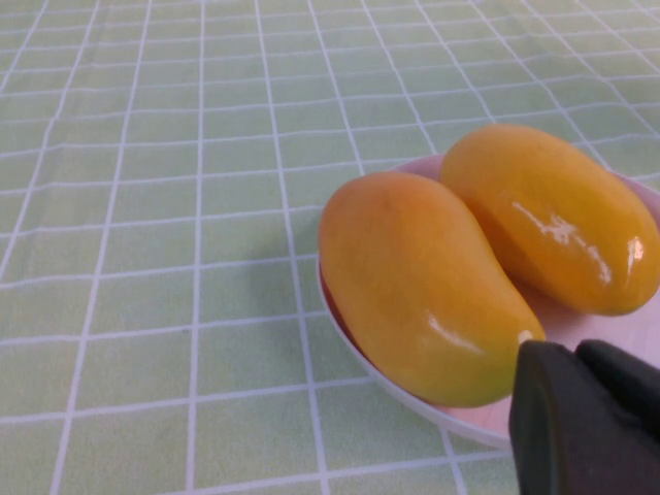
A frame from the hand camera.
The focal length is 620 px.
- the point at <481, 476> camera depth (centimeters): 22.6
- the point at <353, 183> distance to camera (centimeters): 26.5
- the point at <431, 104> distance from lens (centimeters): 42.7
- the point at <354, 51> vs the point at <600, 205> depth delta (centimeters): 24.9
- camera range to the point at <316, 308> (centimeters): 28.8
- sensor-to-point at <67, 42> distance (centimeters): 51.1
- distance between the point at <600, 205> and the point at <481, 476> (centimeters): 11.2
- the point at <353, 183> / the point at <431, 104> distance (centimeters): 18.7
